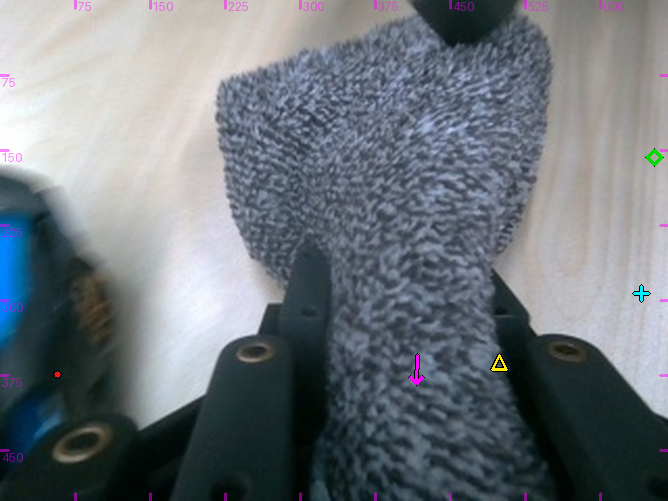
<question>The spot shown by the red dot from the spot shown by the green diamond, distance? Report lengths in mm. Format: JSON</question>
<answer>{"estimate_mm": 181}</answer>
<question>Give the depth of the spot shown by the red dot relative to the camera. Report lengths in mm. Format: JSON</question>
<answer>{"estimate_mm": 91}</answer>
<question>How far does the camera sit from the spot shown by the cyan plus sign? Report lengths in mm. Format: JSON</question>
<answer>{"estimate_mm": 128}</answer>
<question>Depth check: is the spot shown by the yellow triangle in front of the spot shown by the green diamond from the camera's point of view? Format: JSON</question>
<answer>{"estimate": true}</answer>
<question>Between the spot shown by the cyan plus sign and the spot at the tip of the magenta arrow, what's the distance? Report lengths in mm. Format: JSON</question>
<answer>{"estimate_mm": 103}</answer>
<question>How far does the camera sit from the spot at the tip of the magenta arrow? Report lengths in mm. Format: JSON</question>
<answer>{"estimate_mm": 60}</answer>
